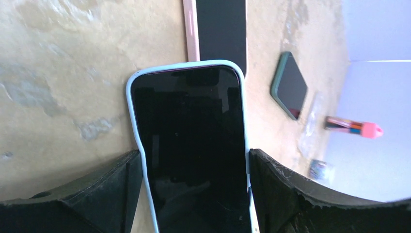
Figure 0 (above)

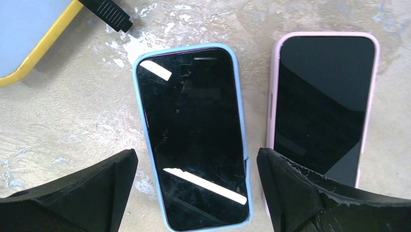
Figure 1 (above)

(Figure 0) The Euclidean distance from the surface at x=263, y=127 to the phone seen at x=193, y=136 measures 188 millimetres.
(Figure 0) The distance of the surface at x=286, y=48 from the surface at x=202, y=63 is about 228 millimetres.
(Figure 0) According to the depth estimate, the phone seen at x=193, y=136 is 140 millimetres from the camera.
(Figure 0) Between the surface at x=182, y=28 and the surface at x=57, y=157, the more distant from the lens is the surface at x=182, y=28.
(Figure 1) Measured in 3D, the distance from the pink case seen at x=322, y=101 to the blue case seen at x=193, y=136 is 98 millimetres.
